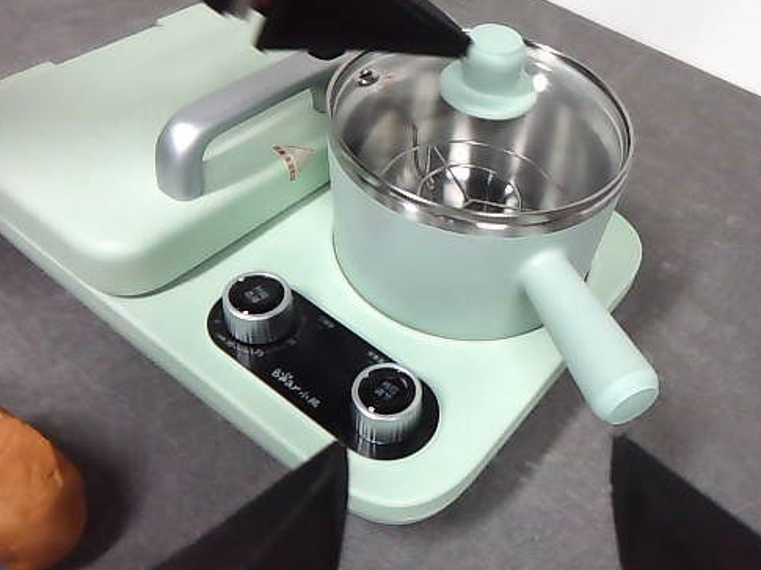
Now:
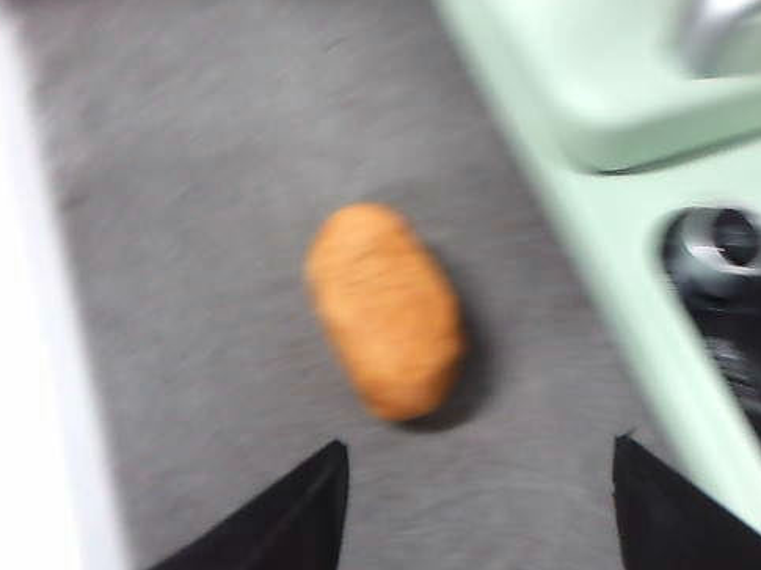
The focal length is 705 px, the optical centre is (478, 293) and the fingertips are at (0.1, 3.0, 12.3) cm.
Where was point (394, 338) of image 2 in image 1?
[2, 494]
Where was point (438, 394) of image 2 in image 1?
[66, 524]
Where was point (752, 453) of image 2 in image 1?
[329, 434]
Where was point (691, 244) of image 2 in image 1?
[238, 312]
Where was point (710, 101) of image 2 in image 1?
[211, 210]
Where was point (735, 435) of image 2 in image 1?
[311, 428]
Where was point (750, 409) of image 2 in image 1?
[310, 406]
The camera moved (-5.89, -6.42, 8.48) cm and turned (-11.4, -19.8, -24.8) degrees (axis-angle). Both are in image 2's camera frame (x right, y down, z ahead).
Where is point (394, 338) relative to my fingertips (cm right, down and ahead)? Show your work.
Match in image 1: (2, 494)
Lens distortion: small
Corrected for the turn = (2, 494) rotated by (11.4, 19.8, 24.8) degrees = (292, 198)
Disparity in y = 198 − 338 = -140 px
Pixels from centre = 198 − 293 = -95 px
Depth = (focal length × move down − pixels from centre × move ahead) / disparity = (705 × (-6.42) − (-95) × 8.48) / (-140) = (-4526.1 − (-805.6)) / (-140) = -3720.5 / (-140) = 26.6 cm
Right of the camera = (x − centre x) × depth / focal length = (394 − 478) × 26.6 / 705 = -3.2 cm
Down from the camera = (y − centre y) × depth / focal length = (338 − 293) × 26.6 / 705 = 1.7 cm
Offset = (right, down, depth) − fingertips = (-3.2, 1.7, 26.6) − (0.1, 3.0, 12.3) = (-3.3, -1.3, 14.3) cm
Between the fingers? no
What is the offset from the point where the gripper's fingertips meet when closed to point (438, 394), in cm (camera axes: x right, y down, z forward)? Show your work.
Match in image 1: (66, 524)
Lens distortion: small
Corrected for the turn = (66, 524) rotated by (11.4, 19.8, 24.8) degrees = (326, 244)
Disparity in y = 244 − 394 = -150 px
Pixels from centre = 244 − 293 = -49 px
Depth = (focal length × move down − pixels from centre × move ahead) / disparity = (705 × (-6.42) − (-49) × 8.48) / (-150) = (-4526.1 − (-415.52)) / (-150) = -4110.58 / (-150) = 27.4 cm
Right of the camera = (x − centre x) × depth / focal length = (438 − 478) × 27.4 / 705 = -1.6 cm
Down from the camera = (y − centre y) × depth / focal length = (394 − 293) × 27.4 / 705 = 3.9 cm
Offset = (right, down, depth) − fingertips = (-1.6, 3.9, 27.4) − (0.1, 3.0, 12.3) = (-1.7, 0.9, 15.1) cm
Between the fingers? no
